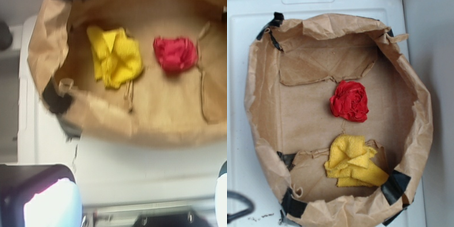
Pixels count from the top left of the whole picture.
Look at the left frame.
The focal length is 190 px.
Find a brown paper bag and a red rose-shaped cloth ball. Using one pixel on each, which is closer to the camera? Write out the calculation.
Brown paper bag: at (156, 133), depth ≈ 13.6 cm
Red rose-shaped cloth ball: at (174, 54), depth ≈ 23.8 cm
Compare the depths: 13.6 < 23.8
Closer: brown paper bag
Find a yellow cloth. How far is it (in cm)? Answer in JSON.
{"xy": [115, 56], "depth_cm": 24.0}
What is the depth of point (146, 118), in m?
0.267
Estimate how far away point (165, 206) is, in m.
0.248
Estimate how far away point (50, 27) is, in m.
0.179
